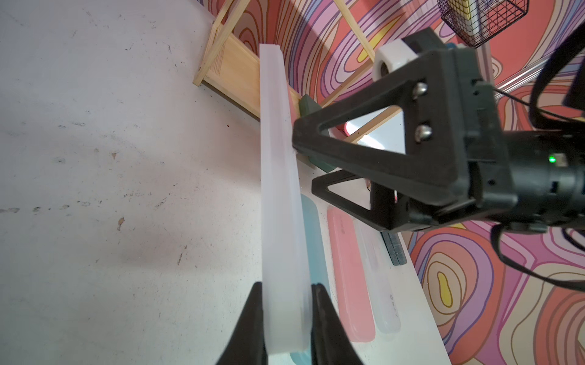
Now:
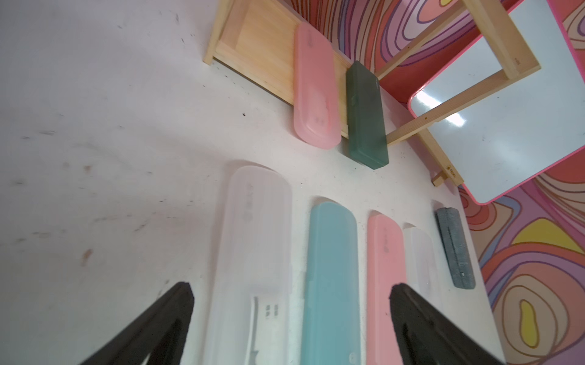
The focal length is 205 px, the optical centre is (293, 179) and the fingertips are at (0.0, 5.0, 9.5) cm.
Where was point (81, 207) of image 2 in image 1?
[112, 184]
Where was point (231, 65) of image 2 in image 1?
[216, 87]
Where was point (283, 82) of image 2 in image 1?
[255, 103]
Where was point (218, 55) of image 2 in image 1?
[207, 79]
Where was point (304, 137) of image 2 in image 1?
[275, 145]
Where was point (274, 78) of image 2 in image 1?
[249, 100]
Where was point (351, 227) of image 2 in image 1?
[316, 214]
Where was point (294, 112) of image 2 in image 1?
[262, 126]
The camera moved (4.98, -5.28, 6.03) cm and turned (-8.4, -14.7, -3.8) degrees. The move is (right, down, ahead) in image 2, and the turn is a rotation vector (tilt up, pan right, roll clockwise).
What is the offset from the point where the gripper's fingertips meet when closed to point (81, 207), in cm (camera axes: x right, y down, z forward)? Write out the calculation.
Same point in image 1: (112, 184)
Lens distortion: small
With the camera's turn undone = (112, 184) rotated by (8.4, 14.7, 3.8) degrees = (189, 147)
Shift in x = 189 − 81 = 108 px
Pixels from centre = 189 − 293 = -104 px
Depth = (focal length × move right − pixels from centre × move ahead) / shift = (205 × 4.98 − (-104) × 6.03) / 108 = (1020.9 − (-627.12)) / 108 = 1648.02 / 108 = 15.3 cm
Right of the camera ≈ -15.9 cm
Down from the camera ≈ 1.9 cm
From the fingertips = (right, down, depth) − fingertips = (-15.9, 1.9, 15.3) − (0.0, 5.0, 9.5) = (-15.9, -3.1, 5.8) cm
Is that point where the fingertips would close? no
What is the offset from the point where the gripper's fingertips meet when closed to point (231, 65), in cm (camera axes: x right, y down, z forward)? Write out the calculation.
Same point in image 1: (216, 87)
Lens distortion: small
With the camera's turn undone = (216, 87) rotated by (8.4, 14.7, 3.8) degrees = (275, 51)
Shift in x = 275 − 231 = 44 px
Pixels from centre = 275 − 293 = -18 px
Depth = (focal length × move right − pixels from centre × move ahead) / shift = (205 × 4.98 − (-18) × 6.03) / 44 = (1020.9 − (-108.54)) / 44 = 1129.44 / 44 = 25.7 cm
Right of the camera ≈ -7.9 cm
Down from the camera ≈ -13.4 cm
From the fingertips = (right, down, depth) − fingertips = (-7.9, -13.4, 25.7) − (0.0, 5.0, 9.5) = (-7.9, -18.4, 16.2) cm
Is that point where the fingertips would close? no
